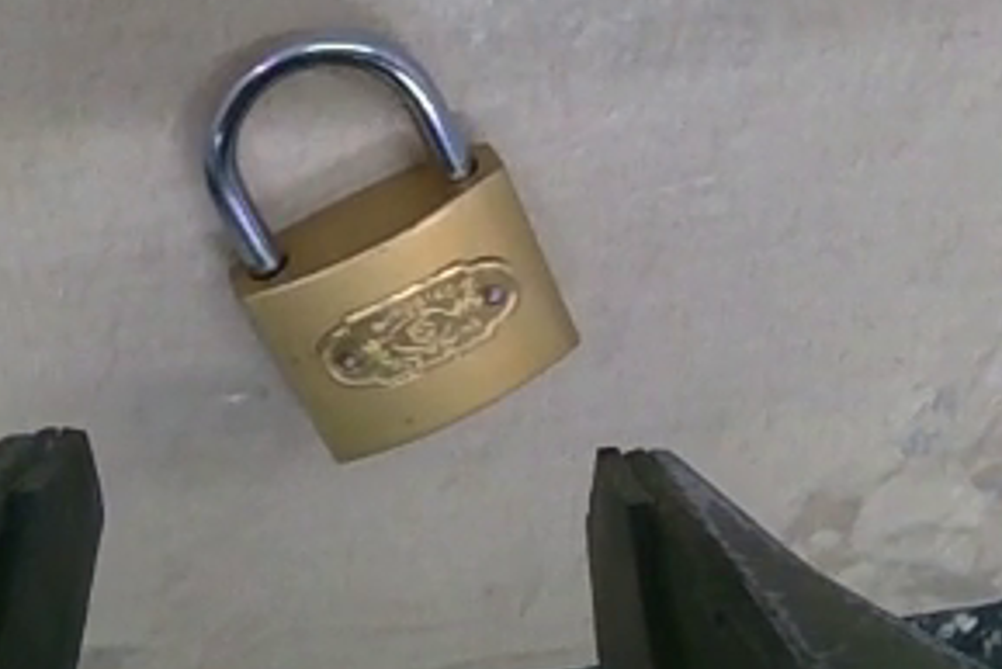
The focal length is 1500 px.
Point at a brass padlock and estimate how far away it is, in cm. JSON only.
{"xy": [400, 292], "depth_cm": 18.6}
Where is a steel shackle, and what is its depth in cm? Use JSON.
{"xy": [348, 50], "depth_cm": 17.7}
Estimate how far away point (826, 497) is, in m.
0.241
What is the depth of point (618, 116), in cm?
19.5
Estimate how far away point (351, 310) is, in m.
0.186
